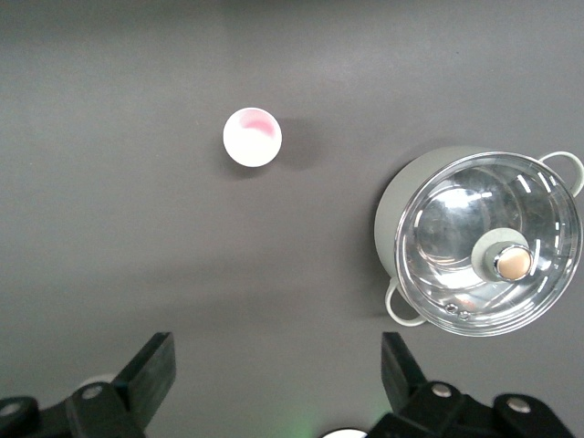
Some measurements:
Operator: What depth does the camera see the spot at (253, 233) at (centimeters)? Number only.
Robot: 57.7
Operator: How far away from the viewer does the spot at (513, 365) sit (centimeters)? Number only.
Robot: 63.1
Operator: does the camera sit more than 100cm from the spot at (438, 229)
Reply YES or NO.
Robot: NO.
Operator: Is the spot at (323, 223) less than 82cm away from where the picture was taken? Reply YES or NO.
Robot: YES.
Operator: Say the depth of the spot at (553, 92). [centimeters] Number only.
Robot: 52.9
